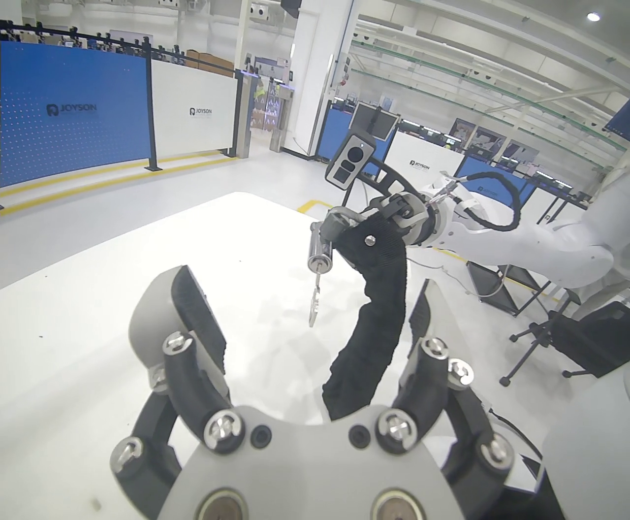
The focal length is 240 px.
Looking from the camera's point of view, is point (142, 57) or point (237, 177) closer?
point (142, 57)

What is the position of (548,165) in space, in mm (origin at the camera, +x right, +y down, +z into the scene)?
(4583, -2027, 4175)

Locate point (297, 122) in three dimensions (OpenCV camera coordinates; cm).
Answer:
(-24.9, -268.7, 420.6)

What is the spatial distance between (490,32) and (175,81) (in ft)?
15.169

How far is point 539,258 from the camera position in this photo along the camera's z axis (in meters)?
0.350

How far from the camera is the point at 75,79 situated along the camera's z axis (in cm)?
171.3

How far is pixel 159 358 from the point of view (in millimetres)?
83

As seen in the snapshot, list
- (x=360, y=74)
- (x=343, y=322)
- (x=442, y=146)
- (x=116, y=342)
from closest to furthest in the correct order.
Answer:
(x=116, y=342), (x=343, y=322), (x=442, y=146), (x=360, y=74)

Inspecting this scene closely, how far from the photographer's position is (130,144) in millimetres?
2409

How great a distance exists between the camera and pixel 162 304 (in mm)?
86

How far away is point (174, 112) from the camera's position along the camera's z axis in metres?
2.671

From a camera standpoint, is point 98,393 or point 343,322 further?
point 343,322

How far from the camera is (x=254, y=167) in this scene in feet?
12.004

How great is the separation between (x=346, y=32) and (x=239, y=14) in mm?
1961

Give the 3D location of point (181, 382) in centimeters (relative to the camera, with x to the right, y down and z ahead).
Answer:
(-4.0, 3.4, 7.0)

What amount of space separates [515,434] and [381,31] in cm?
585.2

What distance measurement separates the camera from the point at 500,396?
128.7 cm

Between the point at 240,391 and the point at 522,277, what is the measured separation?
278.5cm

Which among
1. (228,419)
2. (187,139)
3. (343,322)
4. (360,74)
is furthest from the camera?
(360,74)

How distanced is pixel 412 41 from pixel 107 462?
233.24 inches

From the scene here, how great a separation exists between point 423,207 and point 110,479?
38.7 cm

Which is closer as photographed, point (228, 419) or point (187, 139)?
point (228, 419)

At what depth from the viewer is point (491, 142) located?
4404mm
